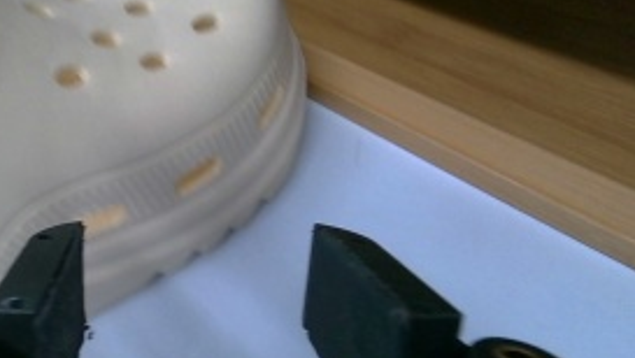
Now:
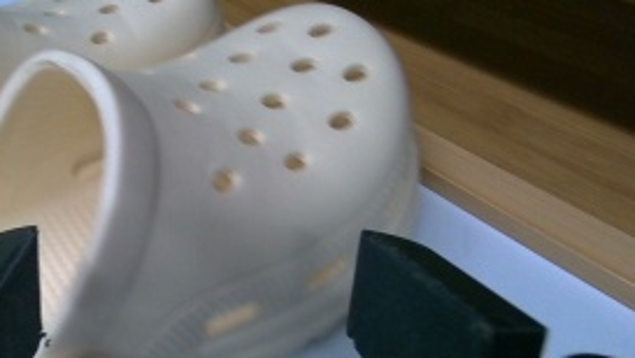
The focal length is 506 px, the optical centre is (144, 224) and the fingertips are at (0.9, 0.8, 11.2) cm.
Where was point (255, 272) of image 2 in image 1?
[110, 170]
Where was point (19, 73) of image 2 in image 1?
out of view
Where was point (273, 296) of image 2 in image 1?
[137, 199]
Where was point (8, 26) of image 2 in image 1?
out of view
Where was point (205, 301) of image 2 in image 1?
[57, 199]
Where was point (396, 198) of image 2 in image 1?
[274, 105]
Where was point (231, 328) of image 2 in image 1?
[97, 234]
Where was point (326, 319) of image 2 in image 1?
[207, 230]
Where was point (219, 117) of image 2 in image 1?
[73, 20]
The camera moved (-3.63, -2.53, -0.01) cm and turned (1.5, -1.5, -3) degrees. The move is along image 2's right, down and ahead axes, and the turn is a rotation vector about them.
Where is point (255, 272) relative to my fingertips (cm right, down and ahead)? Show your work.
Same point in image 1: (110, 170)
Lens distortion: small
With the camera's turn undone = (110, 170) rotated by (-1.5, 1.5, 3) degrees = (126, 182)
Disparity in x = 126 - 255 = -129 px
Pixels from centre = 126 - 144 = -18 px
Depth = (focal length × move right - pixels from centre × move ahead) / disparity = (506 × (-3.63) - (-18) × (-0.01)) / (-129) = (-1836.78 - 0.18) / (-129) = -1836.96 / (-129) = 14.2 cm
Right of the camera = (x - centre x) × depth / focal length = (255 - 144) × 14.2 / 506 = 3.1 cm
Down from the camera = (y - centre y) × depth / focal length = (272 - 224) × 14.2 / 506 = 1.3 cm
From the fingertips = (right, down, depth) - fingertips = (3.1, 1.3, 14.2) - (0.9, 0.8, 11.2) = (2.2, 0.5, 3.0) cm
Would closing now pinch that exact spot? no
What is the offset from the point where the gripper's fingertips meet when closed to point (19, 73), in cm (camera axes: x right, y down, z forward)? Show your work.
Same point in image 1: out of view, so can't triangulate
Depth by eye ≈ 15.0 cm
Right of the camera = (x - centre x) × depth / focal length = (19 - 144) × 15.0 / 506 = -3.7 cm
Down from the camera = (y - centre y) × depth / focal length = (73 - 224) × 15.0 / 506 = -4.5 cm
From the fingertips = (right, down, depth) - fingertips = (-3.7, -4.5, 15.0) - (0.9, 0.8, 11.2) = (-4.6, -5.3, 3.8) cm
Would closing now pinch that exact spot? no
